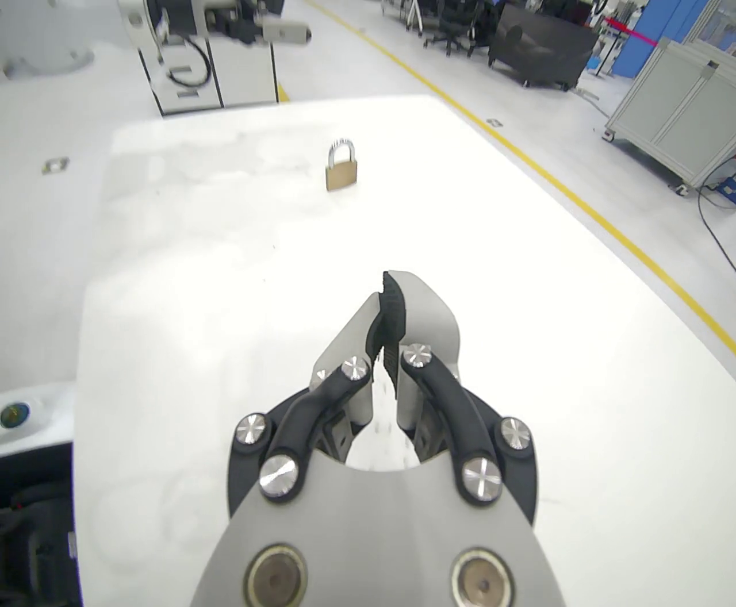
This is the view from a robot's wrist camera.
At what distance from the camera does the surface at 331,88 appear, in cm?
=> 225.2 centimetres
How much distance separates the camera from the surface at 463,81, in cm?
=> 276.7 centimetres
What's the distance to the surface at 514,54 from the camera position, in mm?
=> 2825 millimetres
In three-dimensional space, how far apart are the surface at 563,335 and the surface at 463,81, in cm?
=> 342.5 centimetres
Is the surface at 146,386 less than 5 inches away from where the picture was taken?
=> no
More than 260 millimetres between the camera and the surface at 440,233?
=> yes
